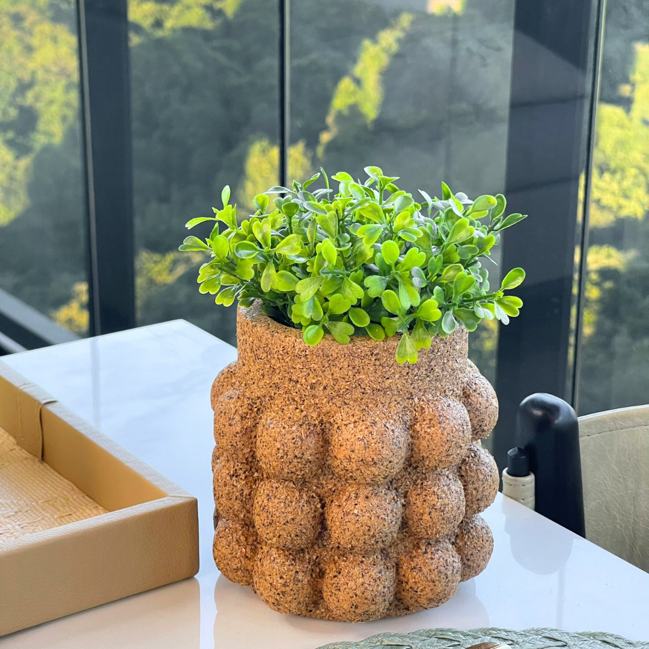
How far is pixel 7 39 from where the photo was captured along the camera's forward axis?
2.18m

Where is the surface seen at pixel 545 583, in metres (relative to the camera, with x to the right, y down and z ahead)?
(0.19, 0.22, 0.72)

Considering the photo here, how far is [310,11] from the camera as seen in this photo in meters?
2.24

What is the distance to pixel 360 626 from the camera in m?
0.66

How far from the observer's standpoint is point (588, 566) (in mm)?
752

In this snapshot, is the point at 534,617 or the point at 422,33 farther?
the point at 422,33

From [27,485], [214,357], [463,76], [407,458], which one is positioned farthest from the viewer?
[463,76]

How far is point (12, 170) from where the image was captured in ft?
7.42

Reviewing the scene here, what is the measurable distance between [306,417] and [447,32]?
4.33 ft

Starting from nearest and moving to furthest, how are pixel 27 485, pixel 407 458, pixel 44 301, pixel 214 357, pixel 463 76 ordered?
pixel 407 458, pixel 27 485, pixel 214 357, pixel 463 76, pixel 44 301

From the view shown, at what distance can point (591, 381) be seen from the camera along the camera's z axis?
5.53 feet

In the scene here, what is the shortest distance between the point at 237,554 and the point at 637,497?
532mm

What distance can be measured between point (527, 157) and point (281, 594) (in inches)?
47.8

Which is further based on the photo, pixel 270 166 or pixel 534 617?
pixel 270 166

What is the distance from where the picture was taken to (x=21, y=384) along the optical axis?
912 millimetres

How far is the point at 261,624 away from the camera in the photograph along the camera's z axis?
662mm

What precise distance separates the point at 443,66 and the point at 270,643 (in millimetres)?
1374

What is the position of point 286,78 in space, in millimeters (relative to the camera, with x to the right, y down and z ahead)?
(-108, -708, 2404)

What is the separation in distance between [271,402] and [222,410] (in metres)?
0.05

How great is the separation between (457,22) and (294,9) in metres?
0.79

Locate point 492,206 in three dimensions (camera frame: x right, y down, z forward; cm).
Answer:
(13, -9, 63)

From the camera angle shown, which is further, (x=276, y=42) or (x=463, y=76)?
(x=276, y=42)

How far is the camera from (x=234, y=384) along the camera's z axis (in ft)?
2.22
